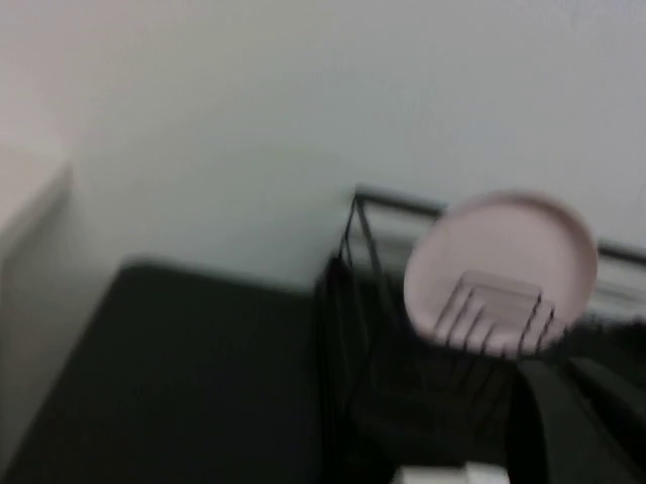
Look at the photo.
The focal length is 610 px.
What is the depth value of the plate at (502, 257)? Answer in a sentence.
=> The distance from the camera to the plate at (502, 257) comes out to 63.5 cm.
Please compute the straight-line distance between the plate at (502, 257) and the spot at (115, 110). Answer in a sentence.
=> The actual distance between the plate at (502, 257) and the spot at (115, 110) is close to 43.0 cm.
How far from the spot at (177, 219) is the spot at (400, 384)? Answer in a sentence.
=> The straight-line distance between the spot at (400, 384) and the spot at (177, 219) is 31.3 cm.
Straight-line distance, the spot at (445, 117) to the spot at (71, 73)? Answer in a sentence.
=> The actual distance between the spot at (445, 117) and the spot at (71, 73) is close to 38.4 cm.
